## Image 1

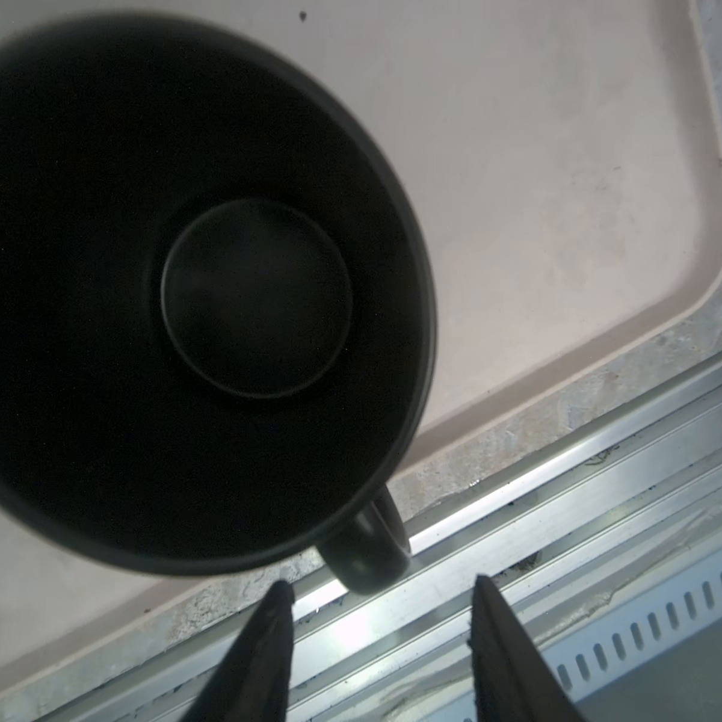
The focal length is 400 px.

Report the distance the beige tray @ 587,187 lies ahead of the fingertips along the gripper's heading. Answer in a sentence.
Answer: Moving straight along its axis, the tool tip reaches the level of the beige tray @ 587,187 after 4.5 inches.
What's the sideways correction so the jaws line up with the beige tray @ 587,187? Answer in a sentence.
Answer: The left/right gap between the gripper fingers and the beige tray @ 587,187 measures 3.5 inches right.
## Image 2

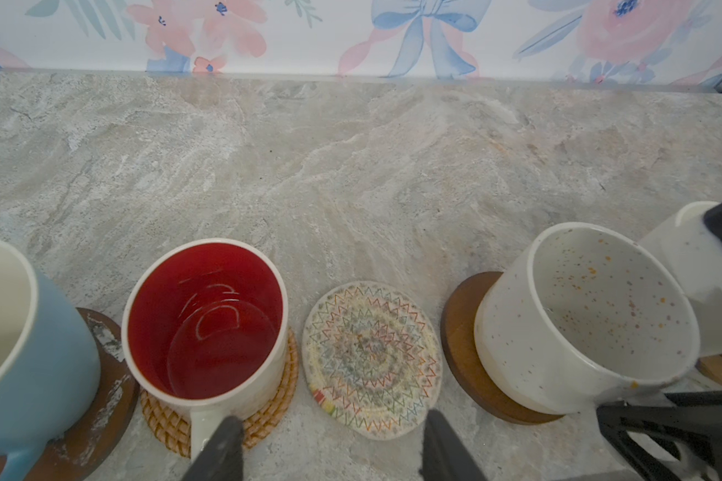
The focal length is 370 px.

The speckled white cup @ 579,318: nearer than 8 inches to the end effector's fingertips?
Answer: no
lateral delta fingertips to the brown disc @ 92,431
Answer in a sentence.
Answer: The lateral shift required before the jaws line up with the brown disc @ 92,431 is 5.5 inches left.
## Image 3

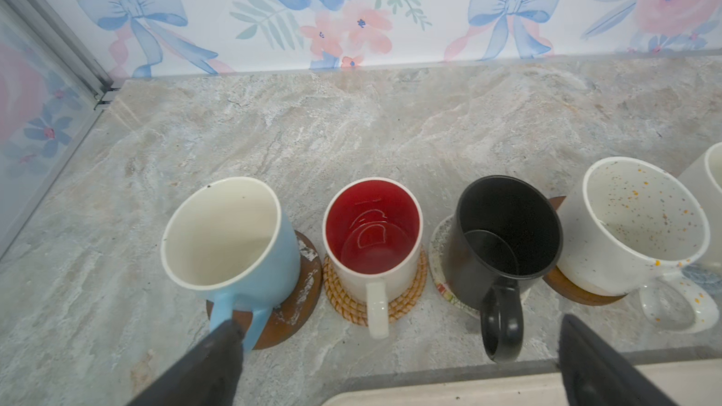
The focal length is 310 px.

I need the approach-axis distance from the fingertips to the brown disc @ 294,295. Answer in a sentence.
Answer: For the fingertips to be even with the brown disc @ 294,295, the arm must advance 5.9 inches.
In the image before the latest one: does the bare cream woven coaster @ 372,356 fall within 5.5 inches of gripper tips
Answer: no
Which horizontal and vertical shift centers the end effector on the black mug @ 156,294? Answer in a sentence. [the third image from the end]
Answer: The in-plane displacement between the gripper axis and the black mug @ 156,294 amounts to 2.9 inches left and 1.9 inches up.
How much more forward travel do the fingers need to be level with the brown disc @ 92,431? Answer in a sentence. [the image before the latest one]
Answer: The brown disc @ 92,431 lies ahead of the gripper tips, along the gripper axis, by 3.5 inches.
